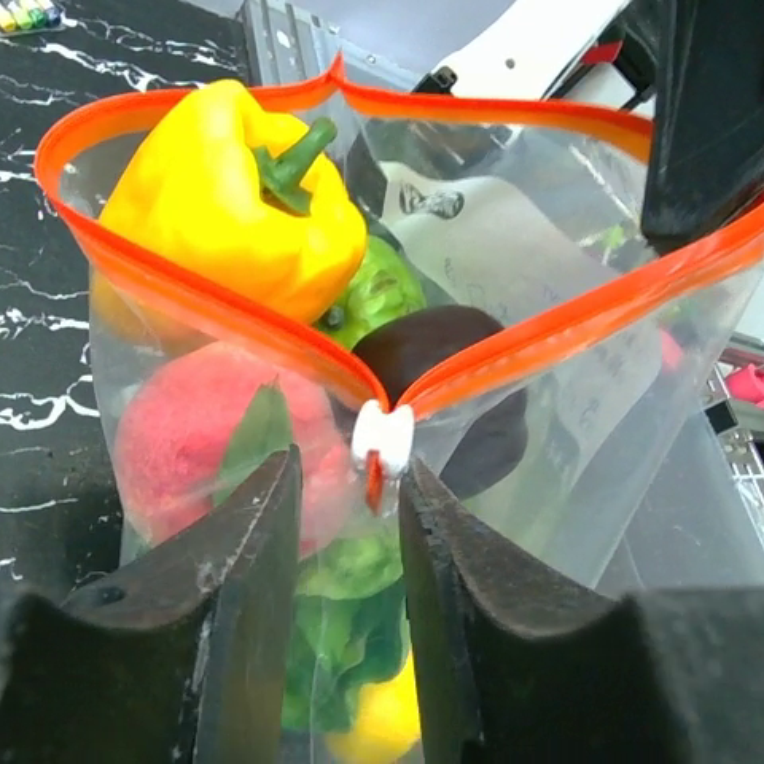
Q: What is the current distance between the fingertips and the yellow pepper near x=231, y=199 in meters?
A: 0.080
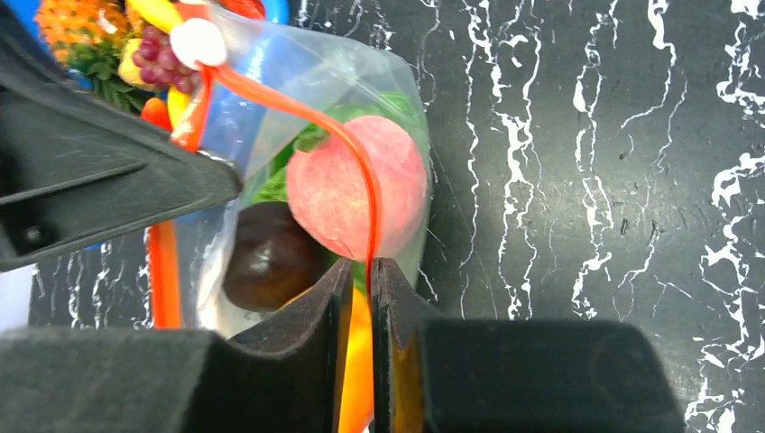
Q: What is the current distance between the fingertips and the food near x=280, y=261 in meters?
A: 0.065
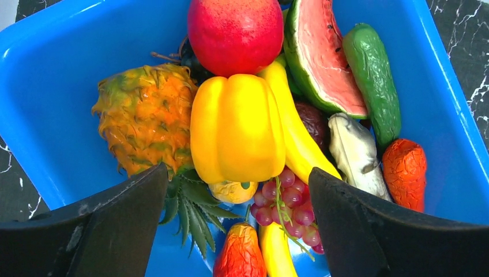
Q: What is the current distance between the fingertips and the yellow pepper near x=236, y=132 in meters?
A: 0.030
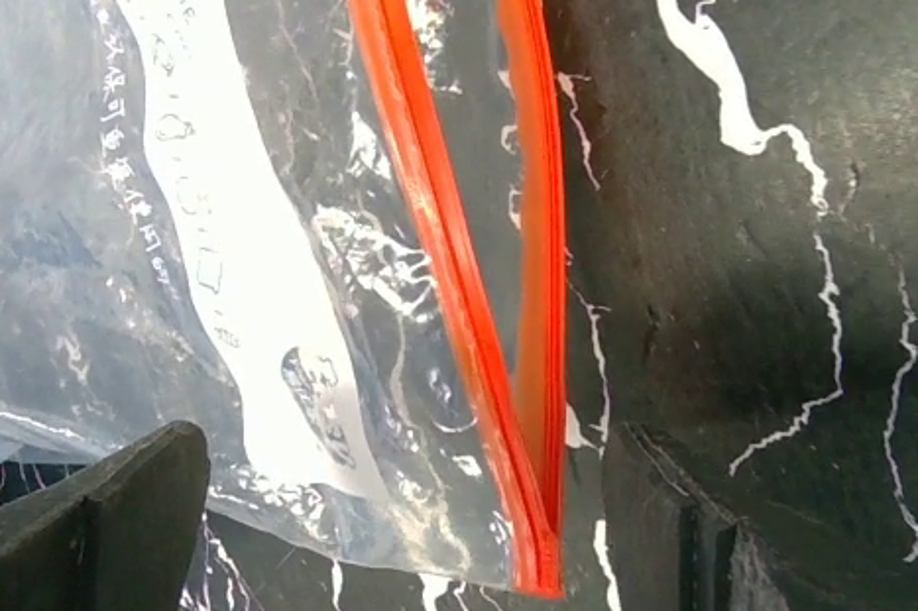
Q: What is the current distance between the fingertips and the bag near x=168, y=154 in meters?
A: 0.094
